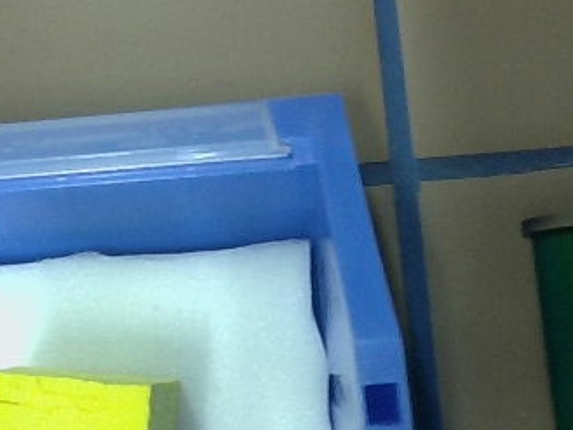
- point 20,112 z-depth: 34.9 centimetres
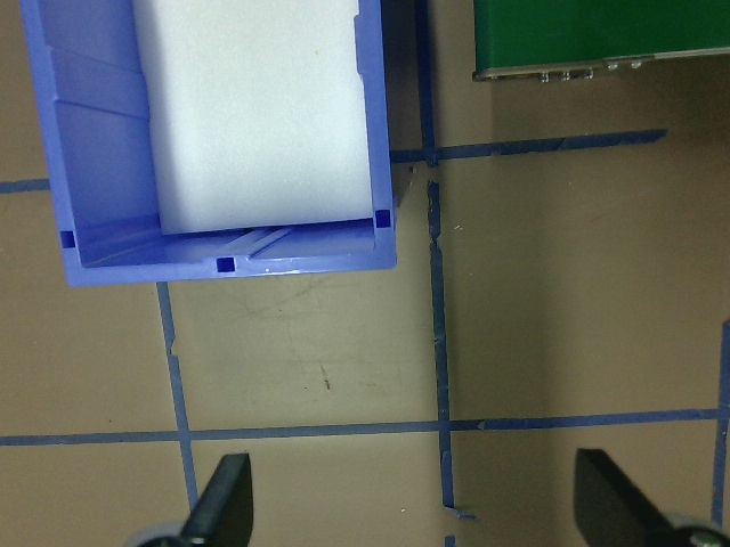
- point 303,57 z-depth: 38.8 centimetres
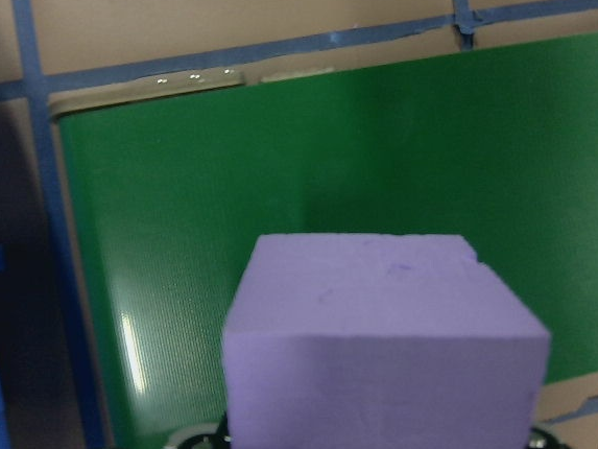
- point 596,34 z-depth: 21.2 centimetres
